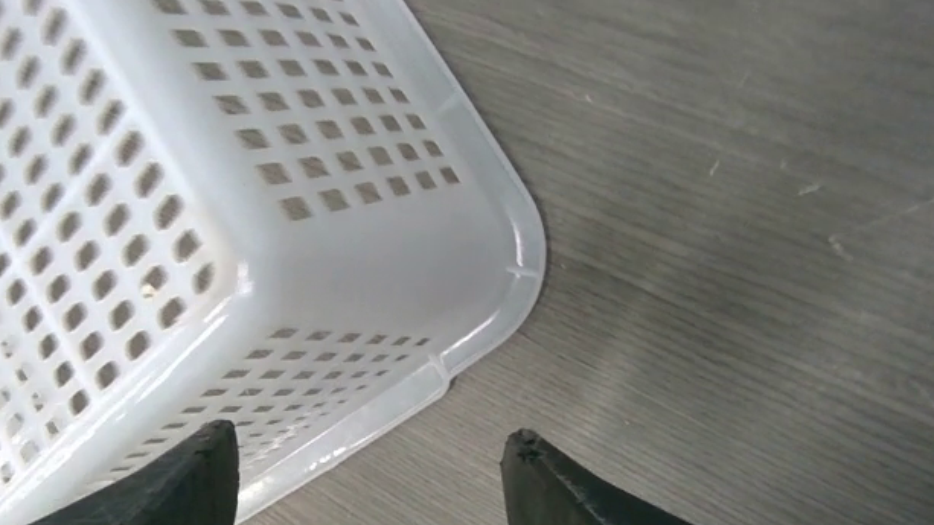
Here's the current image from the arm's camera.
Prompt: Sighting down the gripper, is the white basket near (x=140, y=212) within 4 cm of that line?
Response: No

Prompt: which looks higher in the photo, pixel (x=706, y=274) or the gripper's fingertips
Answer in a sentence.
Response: Pixel (x=706, y=274) is higher in the photo.

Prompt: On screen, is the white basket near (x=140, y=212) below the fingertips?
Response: No.

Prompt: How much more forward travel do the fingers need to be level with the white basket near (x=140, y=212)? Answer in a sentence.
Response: The axial distance from the jaws to the white basket near (x=140, y=212) is 2.0 in.

